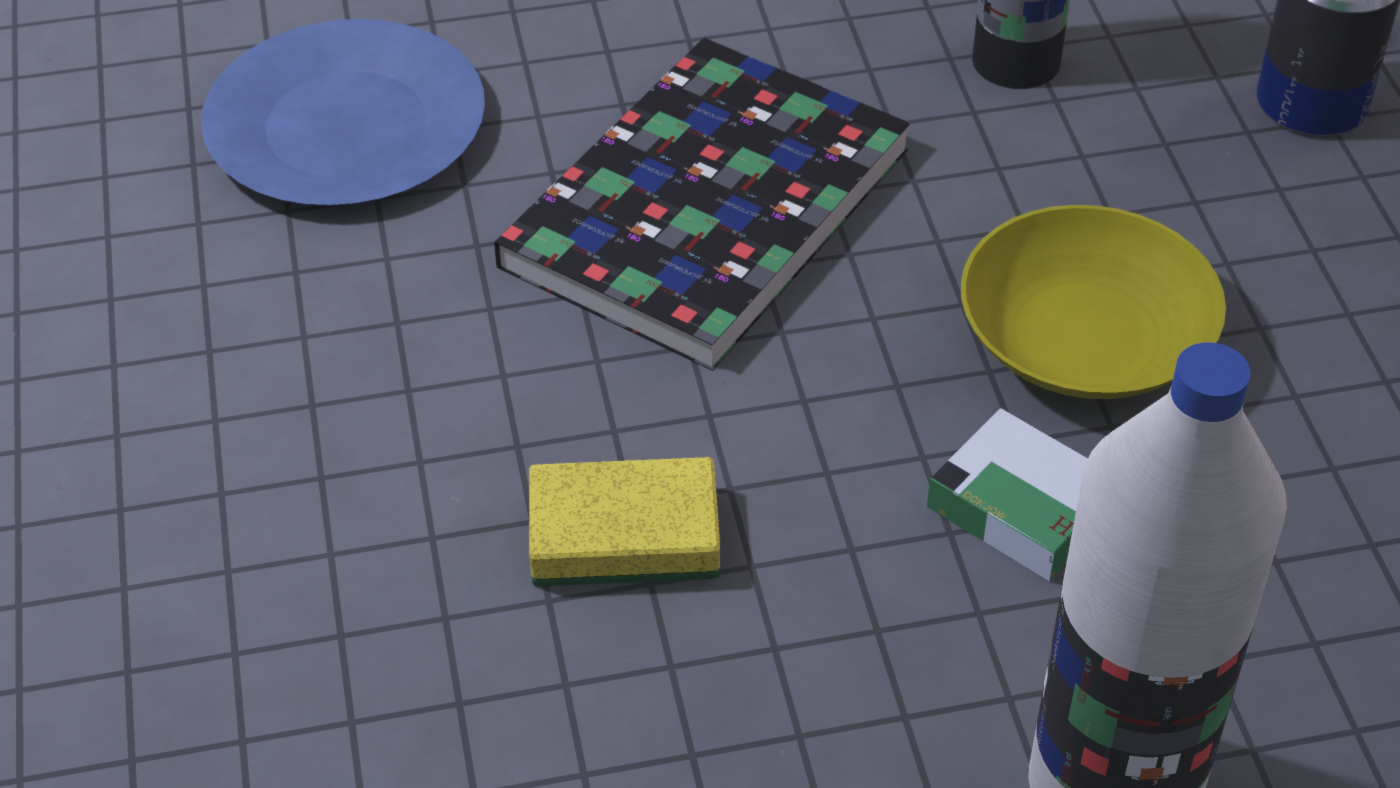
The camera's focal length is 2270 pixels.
Q: Compute the depth of the box located at (x=1013, y=492) in camera coordinates. Answer in a sentence.
A: It's roughly 1.25 m from the lens.
Q: Give the depth of the bottle located at (x=1160, y=587) relative to the camera. Answer in a sentence.
A: That's 0.97 m.
Q: is the plate located at (x=342, y=111) closer than 0.93 m to the camera
Reply YES or NO.
A: NO
Q: Can you tell if the spot at pixel (x=1048, y=622) is closer to the camera than the spot at pixel (x=291, y=153)? Reply YES or NO.
A: YES
